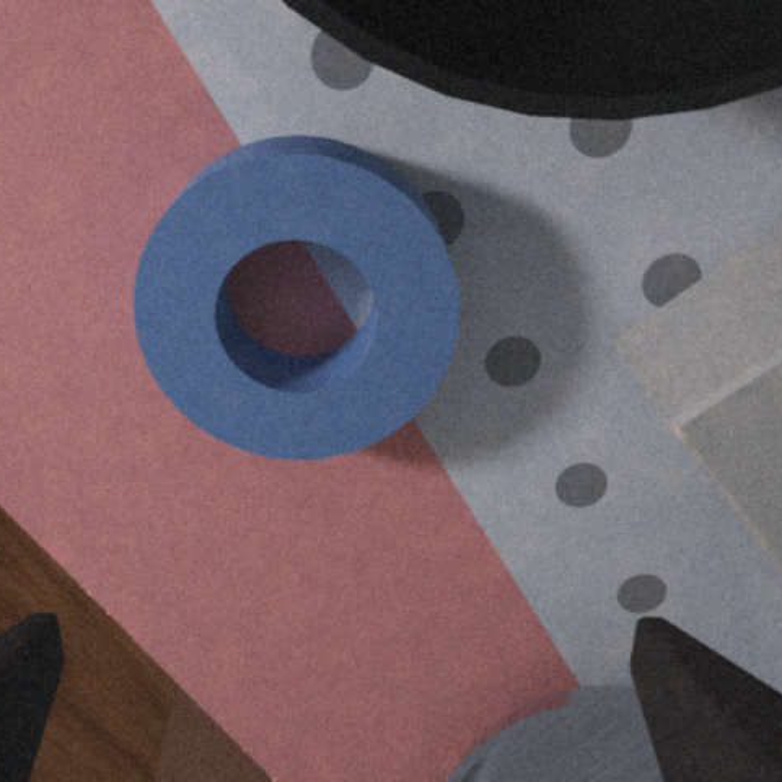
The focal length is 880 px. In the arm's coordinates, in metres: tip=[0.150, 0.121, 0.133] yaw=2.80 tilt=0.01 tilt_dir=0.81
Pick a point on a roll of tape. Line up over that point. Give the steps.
Roll of tape: pixel (267, 380)
Spot straight below the gripper: (349, 255)
Gap right in the picture ~ -0.018 m
Gap up in the picture ~ -0.022 m
Picture right, in the arm's axes = (cos(yaw), sin(yaw)) = (cos(2.80), sin(2.80)) = (-0.942, 0.335)
Picture up, in the arm's axes = (-sin(yaw), cos(yaw)) = (-0.335, -0.942)
Move = gap right * picture right + gap up * picture up = -0.018 * (-0.942, 0.335) + (-0.022) * (-0.335, -0.942) = (0.024, 0.015) m
Target = tip + move = (0.150, 0.121) + (0.024, 0.015) = (0.174, 0.136) m
Length of the move = sqrt(0.024**2 + 0.015**2) = 0.028 m
Lined up before moving (within 0.02 m)? 0.028 >= 0.02, so no
